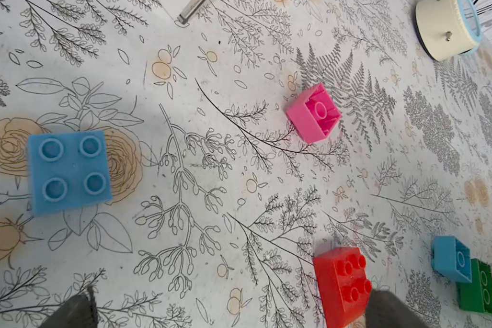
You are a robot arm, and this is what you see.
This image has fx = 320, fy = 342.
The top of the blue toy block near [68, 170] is 0.9 inches above the tabletop.
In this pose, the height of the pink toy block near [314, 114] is 0.9 inches.
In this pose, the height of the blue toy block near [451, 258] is 0.9 inches.
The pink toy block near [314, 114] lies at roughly 9.8 inches from the camera.
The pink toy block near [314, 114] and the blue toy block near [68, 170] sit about 6.9 inches from each other.
